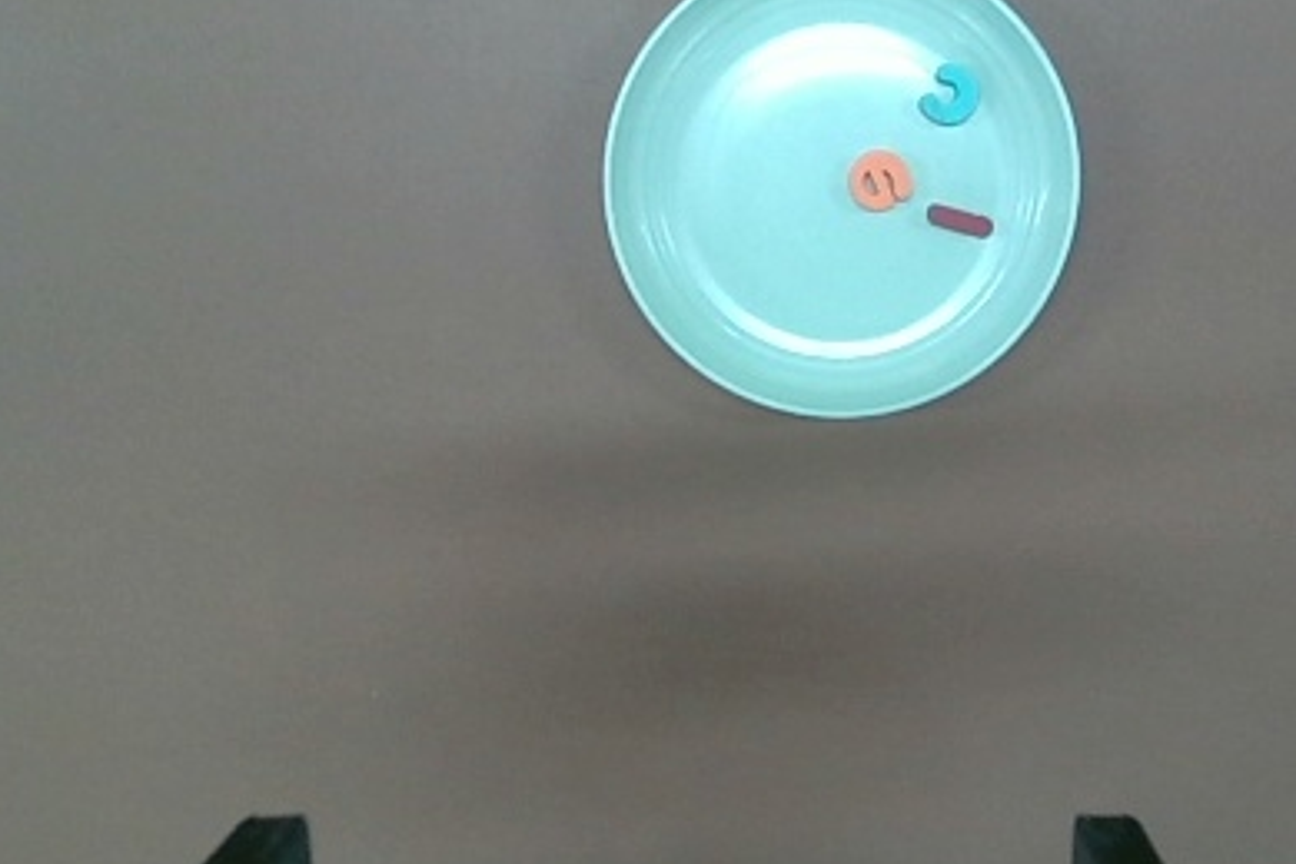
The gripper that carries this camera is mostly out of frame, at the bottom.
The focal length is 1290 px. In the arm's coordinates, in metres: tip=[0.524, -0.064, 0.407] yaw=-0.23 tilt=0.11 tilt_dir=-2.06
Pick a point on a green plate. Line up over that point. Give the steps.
Green plate: at (822, 307)
Spot straight below the gripper: (781, 315)
Gap right in the picture ≈ 0.019 m
Gap up in the picture ≈ 0.003 m
Picture right, in the arm's axes = (cos(yaw), sin(yaw)) = (cos(-0.23), sin(-0.23)) = (0.974, -0.228)
Picture up, in the arm's axes = (-sin(yaw), cos(yaw)) = (0.228, 0.974)
Move = gap right · picture right + gap up · picture up = 0.019 · (0.974, -0.228) + 0.003 · (0.228, 0.974) = (0.019, -0.001) m
New position = tip + move = (0.524, -0.064) + (0.019, -0.001) = (0.543, -0.065) m
Length of the move = √(0.019² + (-0.001)²) = 0.019 m
Lined up before the move (within 0.02 m)? 0.019 < 0.02, so yes
